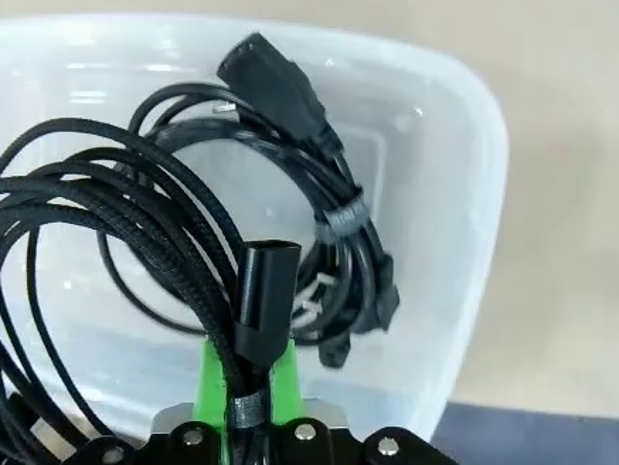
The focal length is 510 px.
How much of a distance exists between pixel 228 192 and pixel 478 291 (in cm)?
18.3

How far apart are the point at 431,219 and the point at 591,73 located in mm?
140

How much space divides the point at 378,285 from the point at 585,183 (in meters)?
0.164

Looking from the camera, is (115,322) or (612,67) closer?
(612,67)

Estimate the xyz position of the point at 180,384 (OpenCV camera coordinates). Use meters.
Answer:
(-0.078, 0.094, 0.299)

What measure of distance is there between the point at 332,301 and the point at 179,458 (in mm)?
163

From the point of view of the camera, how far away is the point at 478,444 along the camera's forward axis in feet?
4.513

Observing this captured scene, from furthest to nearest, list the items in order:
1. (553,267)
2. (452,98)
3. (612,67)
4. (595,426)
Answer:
1. (595,426)
2. (553,267)
3. (612,67)
4. (452,98)

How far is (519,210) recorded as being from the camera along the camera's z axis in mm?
310

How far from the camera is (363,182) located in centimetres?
31.8

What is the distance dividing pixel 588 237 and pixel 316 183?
7.99 inches

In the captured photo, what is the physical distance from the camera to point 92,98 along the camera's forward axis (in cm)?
32.7

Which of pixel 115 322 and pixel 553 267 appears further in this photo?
pixel 115 322

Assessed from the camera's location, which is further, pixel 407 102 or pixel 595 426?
pixel 595 426

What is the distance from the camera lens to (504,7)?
0.895 feet

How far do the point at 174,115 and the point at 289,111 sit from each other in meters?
0.111

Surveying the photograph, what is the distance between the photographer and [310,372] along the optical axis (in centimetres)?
36.4

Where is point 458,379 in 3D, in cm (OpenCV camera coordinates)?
(10.9, 10.5, 35.3)

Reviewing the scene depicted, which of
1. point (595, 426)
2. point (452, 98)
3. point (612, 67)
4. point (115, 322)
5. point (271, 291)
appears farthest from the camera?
point (595, 426)

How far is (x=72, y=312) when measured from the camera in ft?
1.188

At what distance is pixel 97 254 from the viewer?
1.191 ft

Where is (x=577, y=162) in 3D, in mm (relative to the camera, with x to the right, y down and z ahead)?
(170, -44, 293)

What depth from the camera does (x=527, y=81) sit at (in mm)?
284
